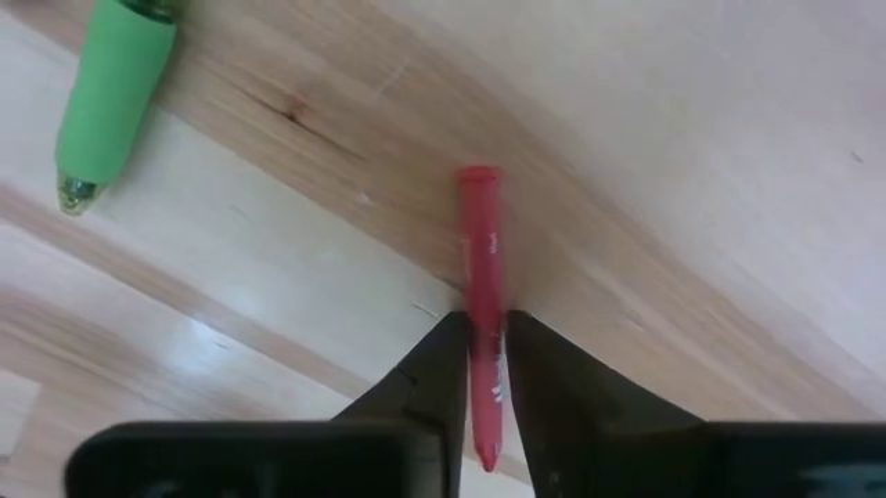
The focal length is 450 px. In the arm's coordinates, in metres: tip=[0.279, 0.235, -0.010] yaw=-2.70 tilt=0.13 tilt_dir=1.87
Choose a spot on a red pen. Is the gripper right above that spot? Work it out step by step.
Red pen: pixel (482, 364)
Going straight down, the gripper lands at: (487, 328)
Gap right in the image ≈ -0.001 m
Gap up in the image ≈ -0.009 m
Image right, in the arm's axes = (cos(yaw), sin(yaw)) = (cos(-2.70), sin(-2.70)) = (-0.904, -0.427)
Image up, in the arm's axes = (-sin(yaw), cos(yaw)) = (0.427, -0.904)
Move = gap right × image right + gap up × image up = -0.001 × (-0.904, -0.427) + (-0.009) × (0.427, -0.904) = (-0.003, 0.009) m
New position = tip + move = (0.279, 0.235) + (-0.003, 0.009) = (0.276, 0.244) m
Length of the move = √((-0.003)² + 0.009²) = 0.009 m
Lined up (within 0.02 m)? 0.009 < 0.02, so yes
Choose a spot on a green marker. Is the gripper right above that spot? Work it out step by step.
Green marker: pixel (119, 62)
Going straight down, the gripper lands at: (487, 328)
Gap right in the image ≈ -0.068 m
Gap up in the image ≈ 0.061 m
Image right, in the arm's axes = (cos(yaw), sin(yaw)) = (cos(-2.70), sin(-2.70)) = (-0.904, -0.427)
Image up, in the arm's axes = (-sin(yaw), cos(yaw)) = (0.427, -0.904)
Move = gap right × image right + gap up × image up = -0.068 × (-0.904, -0.427) + 0.061 × (0.427, -0.904) = (0.088, -0.026) m
New position = tip + move = (0.279, 0.235) + (0.088, -0.026) = (0.367, 0.209) m
Length of the move = √(0.088² + (-0.026)²) = 0.092 m
Lined up (within 0.02 m)? 0.092 ≥ 0.02, so no
